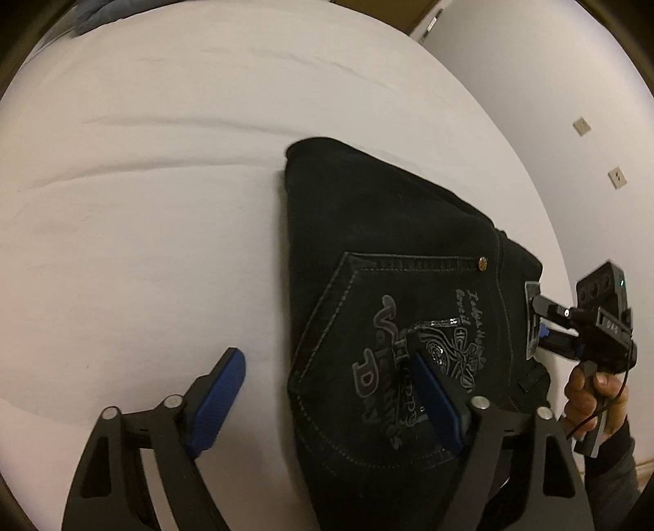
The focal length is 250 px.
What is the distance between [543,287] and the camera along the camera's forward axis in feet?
1.00

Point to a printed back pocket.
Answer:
(392,351)

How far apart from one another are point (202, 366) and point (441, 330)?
0.14m

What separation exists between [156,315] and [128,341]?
23 mm

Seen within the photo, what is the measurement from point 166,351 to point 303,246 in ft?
0.31

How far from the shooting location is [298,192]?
147mm

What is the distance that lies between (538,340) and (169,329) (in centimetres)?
27.0

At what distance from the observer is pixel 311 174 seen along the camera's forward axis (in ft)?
0.49

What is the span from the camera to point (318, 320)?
0.12 m

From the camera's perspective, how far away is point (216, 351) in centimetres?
11.9

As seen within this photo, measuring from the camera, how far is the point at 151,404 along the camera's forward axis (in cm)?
9.4

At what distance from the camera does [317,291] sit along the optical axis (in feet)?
0.41

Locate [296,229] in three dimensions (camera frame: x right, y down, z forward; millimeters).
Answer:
(-17, -26, 137)

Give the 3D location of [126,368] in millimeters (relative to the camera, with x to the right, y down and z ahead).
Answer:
(-107, 48, 94)

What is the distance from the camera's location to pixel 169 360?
0.11m

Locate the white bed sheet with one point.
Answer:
[143, 224]
